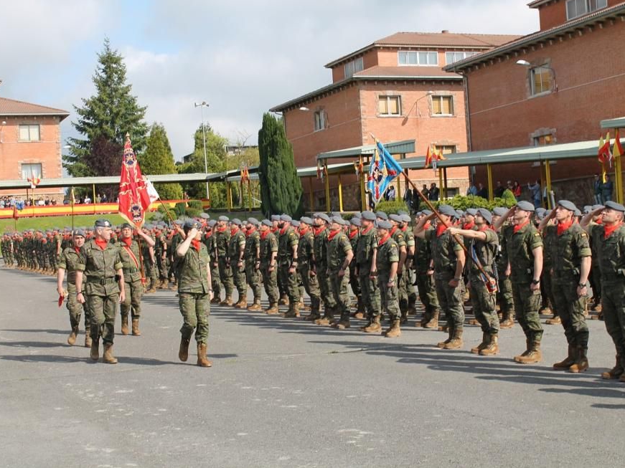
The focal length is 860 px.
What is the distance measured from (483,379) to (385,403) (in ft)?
5.40

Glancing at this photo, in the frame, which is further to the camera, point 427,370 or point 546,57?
point 546,57

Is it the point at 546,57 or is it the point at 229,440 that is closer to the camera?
the point at 229,440

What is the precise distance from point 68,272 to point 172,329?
2.12m

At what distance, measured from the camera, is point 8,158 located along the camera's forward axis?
75.7 metres

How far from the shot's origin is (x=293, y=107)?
64860mm

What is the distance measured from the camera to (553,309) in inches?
592

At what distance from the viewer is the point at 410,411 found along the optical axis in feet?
26.9

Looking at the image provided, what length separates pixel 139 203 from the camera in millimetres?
17309

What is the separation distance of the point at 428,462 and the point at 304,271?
10289 millimetres

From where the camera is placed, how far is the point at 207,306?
11.4 metres

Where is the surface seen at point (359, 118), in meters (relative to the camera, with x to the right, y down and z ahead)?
(3.01, -7.47, 55.48)

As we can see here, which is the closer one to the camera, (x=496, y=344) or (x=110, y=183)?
(x=496, y=344)

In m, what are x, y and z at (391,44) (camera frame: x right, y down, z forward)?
(5.45, -13.08, 59.27)

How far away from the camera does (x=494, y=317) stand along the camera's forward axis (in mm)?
11460

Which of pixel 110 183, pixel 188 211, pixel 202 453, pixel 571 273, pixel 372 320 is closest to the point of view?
pixel 202 453

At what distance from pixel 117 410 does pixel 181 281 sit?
2.86m

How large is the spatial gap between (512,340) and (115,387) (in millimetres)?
5927

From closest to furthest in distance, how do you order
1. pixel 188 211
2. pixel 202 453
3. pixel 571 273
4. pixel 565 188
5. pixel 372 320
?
pixel 202 453
pixel 571 273
pixel 372 320
pixel 565 188
pixel 188 211

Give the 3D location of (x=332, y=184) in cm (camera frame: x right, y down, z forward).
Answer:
(137, -337, 5835)

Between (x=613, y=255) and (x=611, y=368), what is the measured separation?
1.57 metres

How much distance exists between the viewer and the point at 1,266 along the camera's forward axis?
47.6m

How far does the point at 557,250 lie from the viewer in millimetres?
10384
